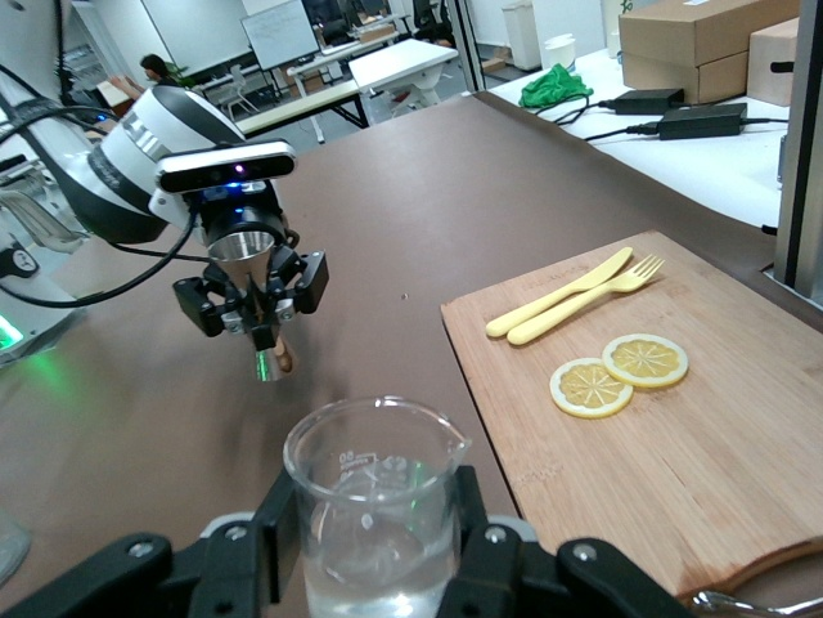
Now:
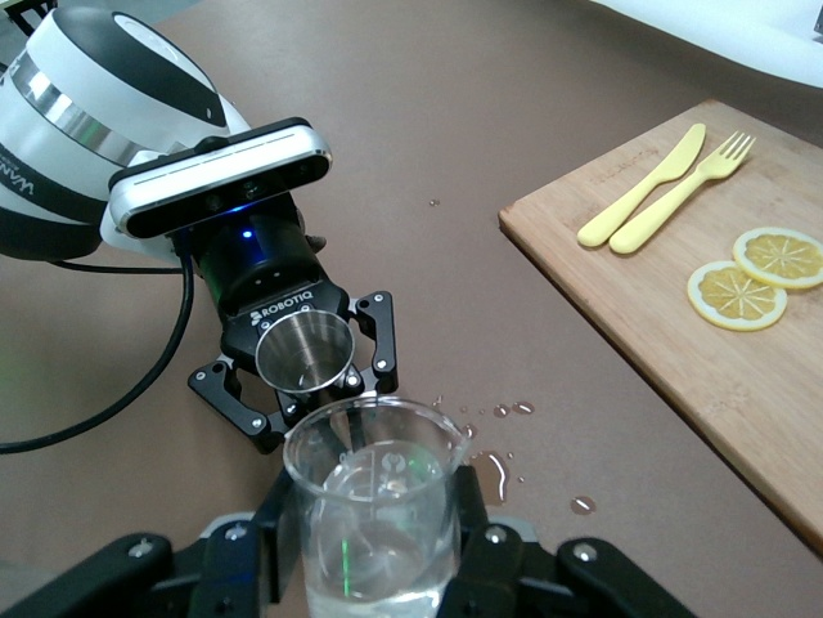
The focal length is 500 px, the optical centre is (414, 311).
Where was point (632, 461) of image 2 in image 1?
hidden
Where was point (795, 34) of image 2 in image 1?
[762, 183]
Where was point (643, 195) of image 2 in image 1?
[556, 300]
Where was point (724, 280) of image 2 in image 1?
[586, 373]
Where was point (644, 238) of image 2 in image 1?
[537, 334]
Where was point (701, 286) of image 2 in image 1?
[564, 376]
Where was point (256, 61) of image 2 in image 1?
[337, 187]
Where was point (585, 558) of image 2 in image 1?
on the gripper
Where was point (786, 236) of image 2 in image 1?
[656, 342]
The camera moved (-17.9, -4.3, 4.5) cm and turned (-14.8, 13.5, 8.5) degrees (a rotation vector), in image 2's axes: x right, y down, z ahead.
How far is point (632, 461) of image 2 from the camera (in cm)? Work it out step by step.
In image 1: hidden, so can't triangulate
Depth by eye ≈ 30.7 cm
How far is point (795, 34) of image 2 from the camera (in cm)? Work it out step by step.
In image 1: (762, 183)
Lens distortion: small
Corrected for the turn = (762, 183) rotated by (14.8, -13.5, -8.5) degrees = (606, 15)
Parallax in x = 606 - 795 = -189 px
Pixels from centre = 606 - 414 = 192 px
Depth = (focal length × move right - pixels from centre × move ahead) / parallax = (500 × (-17.9) - 192 × 4.5) / (-189) = (-8950 - 864) / (-189) = -9814 / (-189) = 51.9 cm
